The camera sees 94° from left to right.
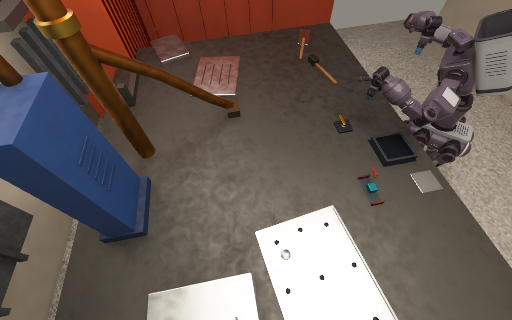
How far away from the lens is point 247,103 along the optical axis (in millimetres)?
1820

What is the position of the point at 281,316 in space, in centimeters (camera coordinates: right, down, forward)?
(11.1, 68.4, 104.8)

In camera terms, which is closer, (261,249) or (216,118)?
(261,249)

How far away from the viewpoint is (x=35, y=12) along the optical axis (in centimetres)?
83.3

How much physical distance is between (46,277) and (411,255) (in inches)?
98.95

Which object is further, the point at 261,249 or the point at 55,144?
the point at 261,249

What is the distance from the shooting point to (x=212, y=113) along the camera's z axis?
5.817ft

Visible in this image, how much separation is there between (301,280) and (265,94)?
4.320 feet

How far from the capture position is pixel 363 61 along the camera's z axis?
3.460 meters

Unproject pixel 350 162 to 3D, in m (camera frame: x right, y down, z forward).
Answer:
(0.585, 0.015, 1.485)

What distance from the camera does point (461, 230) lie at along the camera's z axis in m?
1.227

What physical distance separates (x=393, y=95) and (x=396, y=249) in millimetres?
821

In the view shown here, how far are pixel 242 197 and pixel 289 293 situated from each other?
53.8 centimetres

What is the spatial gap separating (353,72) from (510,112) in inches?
91.38

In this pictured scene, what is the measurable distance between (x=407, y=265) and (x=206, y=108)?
61.37 inches

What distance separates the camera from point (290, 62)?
2.093 metres

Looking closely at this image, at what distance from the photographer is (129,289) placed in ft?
3.709

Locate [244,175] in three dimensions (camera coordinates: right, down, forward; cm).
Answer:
(-7.0, 9.4, 146.1)

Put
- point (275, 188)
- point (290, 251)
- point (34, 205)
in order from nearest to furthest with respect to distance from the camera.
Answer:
point (290, 251)
point (275, 188)
point (34, 205)

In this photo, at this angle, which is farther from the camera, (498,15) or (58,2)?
(498,15)

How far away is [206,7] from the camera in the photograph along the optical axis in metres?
2.777

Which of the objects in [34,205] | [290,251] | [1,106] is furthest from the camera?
[34,205]

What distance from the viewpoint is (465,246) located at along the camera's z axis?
118.3 cm
